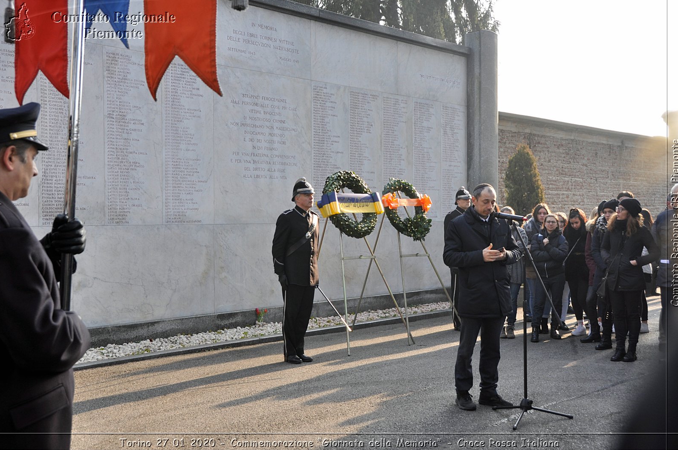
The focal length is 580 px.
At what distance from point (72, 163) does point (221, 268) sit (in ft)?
20.4

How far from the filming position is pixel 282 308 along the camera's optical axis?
9.34 m

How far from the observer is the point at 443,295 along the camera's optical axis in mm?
11581

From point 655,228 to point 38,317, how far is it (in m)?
7.35

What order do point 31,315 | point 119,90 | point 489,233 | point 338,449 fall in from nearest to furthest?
1. point 31,315
2. point 338,449
3. point 489,233
4. point 119,90

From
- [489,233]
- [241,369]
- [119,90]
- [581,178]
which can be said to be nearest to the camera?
[489,233]

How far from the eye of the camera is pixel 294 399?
17.6 feet

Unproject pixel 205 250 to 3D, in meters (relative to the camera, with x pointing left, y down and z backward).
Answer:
(1.99, 0.38, -8.61)

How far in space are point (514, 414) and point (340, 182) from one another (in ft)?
13.9

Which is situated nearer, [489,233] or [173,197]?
[489,233]

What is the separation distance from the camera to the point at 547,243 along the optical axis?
8472 millimetres

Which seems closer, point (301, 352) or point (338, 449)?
point (338, 449)

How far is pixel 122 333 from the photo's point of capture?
7.65 m

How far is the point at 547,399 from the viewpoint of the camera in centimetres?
532

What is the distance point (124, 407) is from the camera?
17.1 ft

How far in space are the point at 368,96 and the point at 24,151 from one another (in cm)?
886

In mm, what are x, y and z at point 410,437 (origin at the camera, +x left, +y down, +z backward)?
(-536, 1593, -4329)

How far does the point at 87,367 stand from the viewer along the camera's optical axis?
264 inches

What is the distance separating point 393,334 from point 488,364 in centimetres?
378

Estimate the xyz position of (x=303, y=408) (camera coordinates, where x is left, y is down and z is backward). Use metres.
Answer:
(0.31, 1.61, -5.06)

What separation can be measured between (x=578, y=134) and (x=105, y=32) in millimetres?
16531

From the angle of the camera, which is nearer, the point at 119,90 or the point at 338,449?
the point at 338,449

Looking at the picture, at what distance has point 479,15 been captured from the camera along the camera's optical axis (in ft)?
69.6
